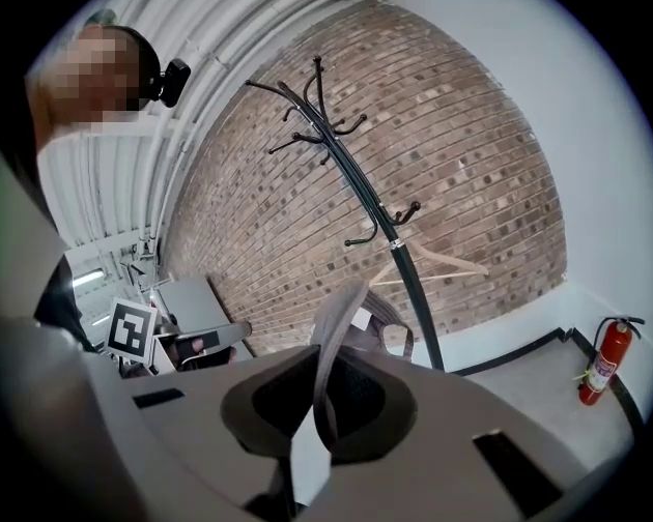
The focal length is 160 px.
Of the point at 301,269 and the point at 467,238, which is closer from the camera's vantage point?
the point at 467,238

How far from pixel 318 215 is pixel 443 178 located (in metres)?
0.639

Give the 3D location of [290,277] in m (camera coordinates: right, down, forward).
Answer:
(-0.238, 0.107, 1.024)

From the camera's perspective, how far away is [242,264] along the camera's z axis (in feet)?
3.916

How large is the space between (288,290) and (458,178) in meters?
1.161

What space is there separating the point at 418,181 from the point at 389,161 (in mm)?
164

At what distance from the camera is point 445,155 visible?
0.527 meters

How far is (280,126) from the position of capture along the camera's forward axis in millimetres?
765

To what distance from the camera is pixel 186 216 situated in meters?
1.421

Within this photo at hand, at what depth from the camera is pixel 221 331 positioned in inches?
7.30

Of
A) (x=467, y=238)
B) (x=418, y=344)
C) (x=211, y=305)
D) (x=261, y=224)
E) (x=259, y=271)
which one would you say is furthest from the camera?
(x=211, y=305)

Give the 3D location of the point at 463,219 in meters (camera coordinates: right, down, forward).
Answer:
(0.627, -0.195, 0.571)

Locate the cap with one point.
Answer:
(346, 311)

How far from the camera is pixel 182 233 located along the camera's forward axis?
60.64 inches

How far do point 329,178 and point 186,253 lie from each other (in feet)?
6.697

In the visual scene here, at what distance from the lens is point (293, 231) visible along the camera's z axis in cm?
92.2

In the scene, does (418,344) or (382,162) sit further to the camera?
(418,344)

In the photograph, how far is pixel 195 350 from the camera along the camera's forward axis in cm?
14.7
